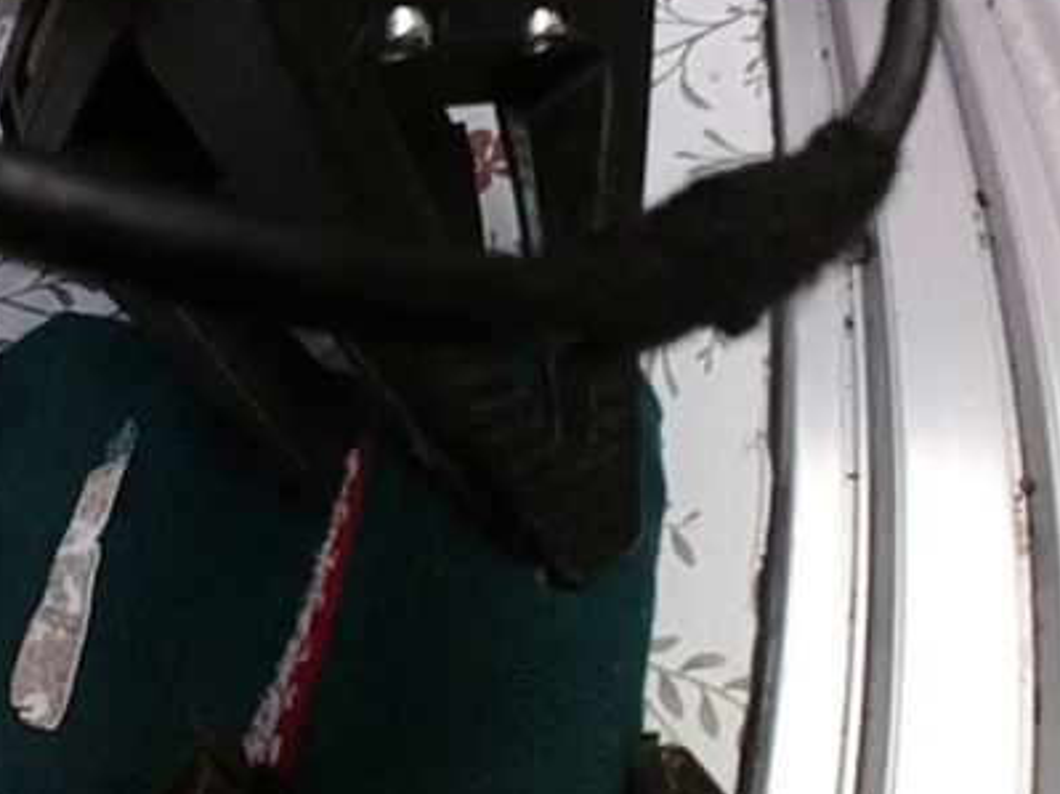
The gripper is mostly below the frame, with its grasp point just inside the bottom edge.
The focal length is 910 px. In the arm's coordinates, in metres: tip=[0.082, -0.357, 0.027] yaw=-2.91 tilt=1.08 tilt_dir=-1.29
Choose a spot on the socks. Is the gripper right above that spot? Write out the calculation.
Socks: pixel (131, 689)
Spot straight below the gripper: (443, 788)
Error right in the image ~ -0.048 m
Error up in the image ~ 0.015 m
Image right, in the arm's axes = (cos(yaw), sin(yaw)) = (cos(-2.91), sin(-2.91)) = (-0.973, -0.230)
Image up, in the arm's axes = (-sin(yaw), cos(yaw)) = (0.230, -0.973)
Move = error right * image right + error up * image up = -0.048 * (-0.973, -0.230) + 0.015 * (0.230, -0.973) = (0.050, -0.004) m
Goal = tip + move = (0.082, -0.357) + (0.050, -0.004) = (0.132, -0.361) m
Distance to move = sqrt(0.050**2 + (-0.004)**2) = 0.050 m
Lined up (within 0.02 m)? 0.050 >= 0.02, so no
